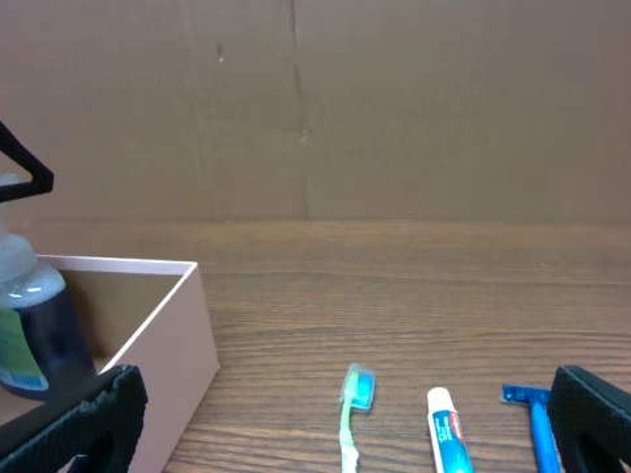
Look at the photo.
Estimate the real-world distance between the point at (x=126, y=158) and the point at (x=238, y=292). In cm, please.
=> About 30.8 centimeters.
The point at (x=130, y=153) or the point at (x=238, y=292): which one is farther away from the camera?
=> The point at (x=130, y=153).
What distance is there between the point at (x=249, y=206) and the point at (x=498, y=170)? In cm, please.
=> About 36.4 centimeters.
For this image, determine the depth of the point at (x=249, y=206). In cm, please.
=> About 65.1 centimeters.
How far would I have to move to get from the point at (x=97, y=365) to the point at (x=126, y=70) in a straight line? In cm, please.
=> About 39.8 centimeters.
